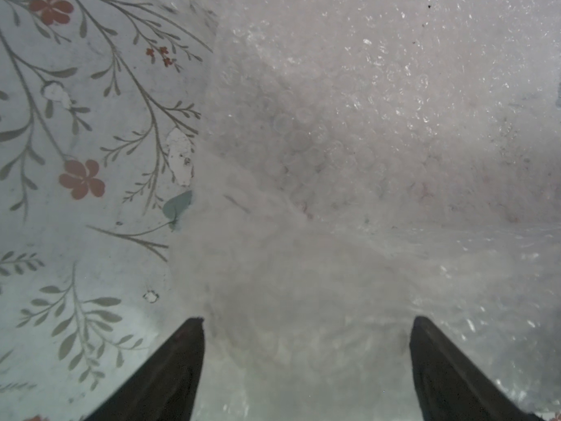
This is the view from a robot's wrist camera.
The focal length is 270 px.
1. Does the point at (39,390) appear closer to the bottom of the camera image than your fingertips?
Yes
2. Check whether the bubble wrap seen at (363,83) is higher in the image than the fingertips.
Yes
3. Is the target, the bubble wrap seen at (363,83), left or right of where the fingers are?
Right
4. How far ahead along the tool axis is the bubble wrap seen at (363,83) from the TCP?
10.9 cm
